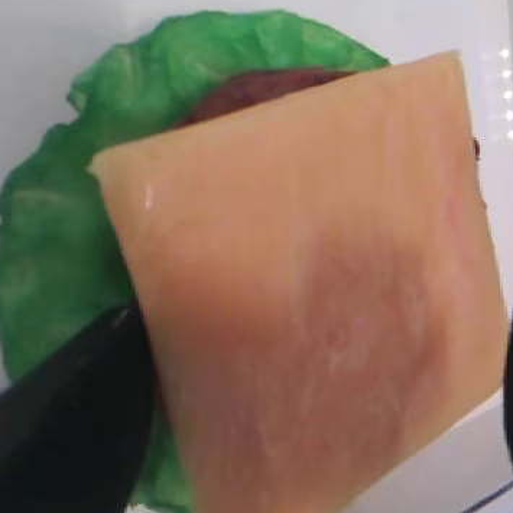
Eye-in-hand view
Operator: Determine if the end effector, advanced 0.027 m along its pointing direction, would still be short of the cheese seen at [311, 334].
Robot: no
